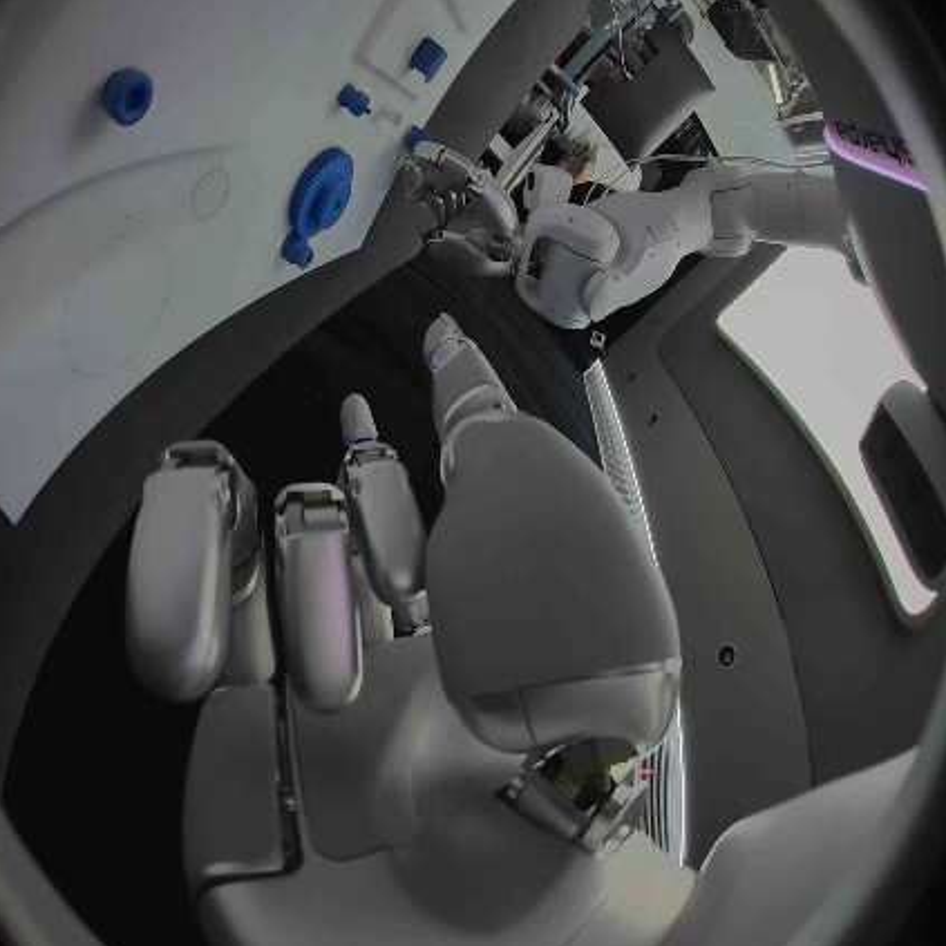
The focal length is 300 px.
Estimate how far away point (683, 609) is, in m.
1.271
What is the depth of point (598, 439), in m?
2.399
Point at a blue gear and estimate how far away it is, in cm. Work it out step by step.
Position in the image: (318, 200)
Opposite edges: (289, 260), (344, 150)
Apparent size = sqrt((344 - 289)^2 + (260 - 150)^2) = 123 px
Real size: about 7.7 cm
Depth = focal length * real size / apparent size = 300 * 7.7 / 123 = 18.8 cm
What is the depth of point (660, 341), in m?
2.237
